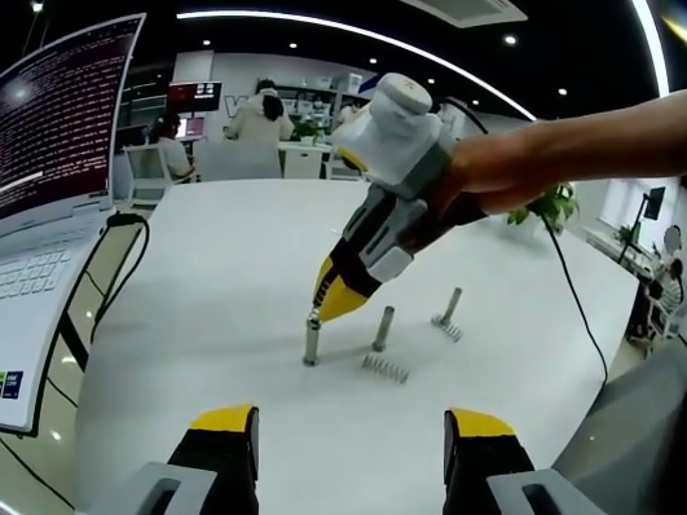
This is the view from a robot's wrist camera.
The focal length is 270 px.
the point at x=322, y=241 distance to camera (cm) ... 56.7
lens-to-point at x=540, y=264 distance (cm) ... 69.2
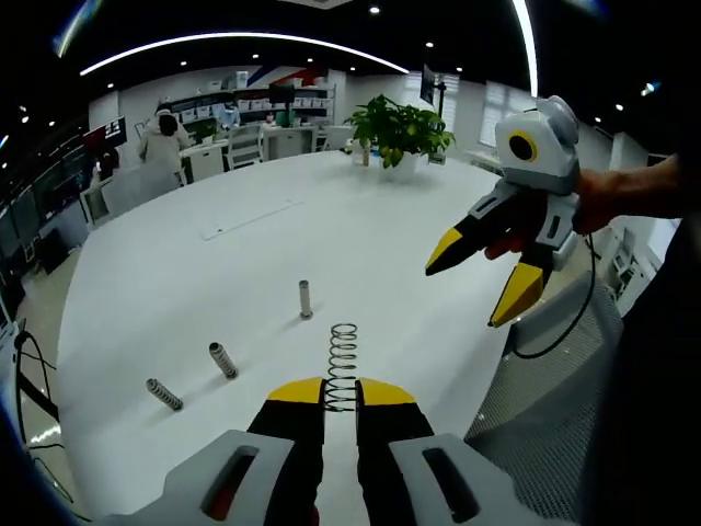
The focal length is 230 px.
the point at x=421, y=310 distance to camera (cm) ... 31.9
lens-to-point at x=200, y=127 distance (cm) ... 247.4
